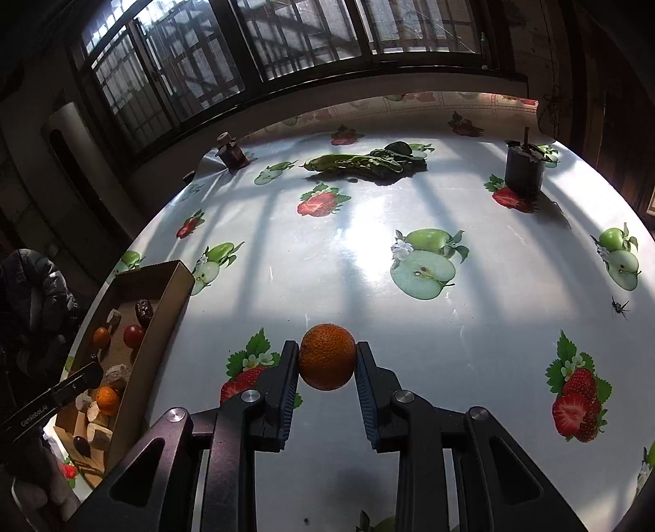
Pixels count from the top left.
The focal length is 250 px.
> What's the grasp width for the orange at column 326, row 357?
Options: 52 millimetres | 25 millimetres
25 millimetres
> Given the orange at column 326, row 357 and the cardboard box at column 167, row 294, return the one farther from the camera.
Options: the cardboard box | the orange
the cardboard box
